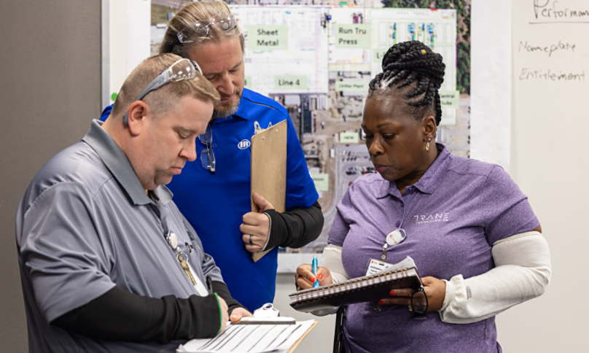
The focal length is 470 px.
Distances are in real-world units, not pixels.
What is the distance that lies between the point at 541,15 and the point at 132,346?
2.44 metres

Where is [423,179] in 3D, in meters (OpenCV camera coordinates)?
(0.38, 0.01, 1.38)

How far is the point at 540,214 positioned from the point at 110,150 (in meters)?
2.19

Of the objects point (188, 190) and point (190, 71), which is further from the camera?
point (188, 190)

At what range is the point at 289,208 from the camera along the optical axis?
1.74 m

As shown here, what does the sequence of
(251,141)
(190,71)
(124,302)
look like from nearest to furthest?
(124,302) → (190,71) → (251,141)

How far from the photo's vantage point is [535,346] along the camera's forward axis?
7.97 ft

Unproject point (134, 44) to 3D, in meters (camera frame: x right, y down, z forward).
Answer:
(-0.80, -0.66, 2.36)

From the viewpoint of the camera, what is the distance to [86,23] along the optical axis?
7.50 feet

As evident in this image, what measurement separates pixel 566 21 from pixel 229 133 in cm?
192

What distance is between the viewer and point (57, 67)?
88.6 inches

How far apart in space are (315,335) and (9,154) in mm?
1737

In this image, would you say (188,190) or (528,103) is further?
(528,103)

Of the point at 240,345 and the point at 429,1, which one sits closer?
the point at 240,345

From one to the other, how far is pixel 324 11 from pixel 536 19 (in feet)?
3.55

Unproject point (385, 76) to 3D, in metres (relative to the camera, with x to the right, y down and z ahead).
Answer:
(0.28, -0.31, 1.43)

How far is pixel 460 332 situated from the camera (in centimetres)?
127

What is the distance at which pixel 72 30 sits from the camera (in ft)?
7.44

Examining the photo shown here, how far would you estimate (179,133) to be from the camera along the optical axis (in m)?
1.06

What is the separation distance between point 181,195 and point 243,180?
204 mm

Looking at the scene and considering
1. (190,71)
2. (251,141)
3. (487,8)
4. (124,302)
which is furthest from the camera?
(487,8)

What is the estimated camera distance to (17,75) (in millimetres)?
2209

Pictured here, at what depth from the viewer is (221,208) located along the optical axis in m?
1.52
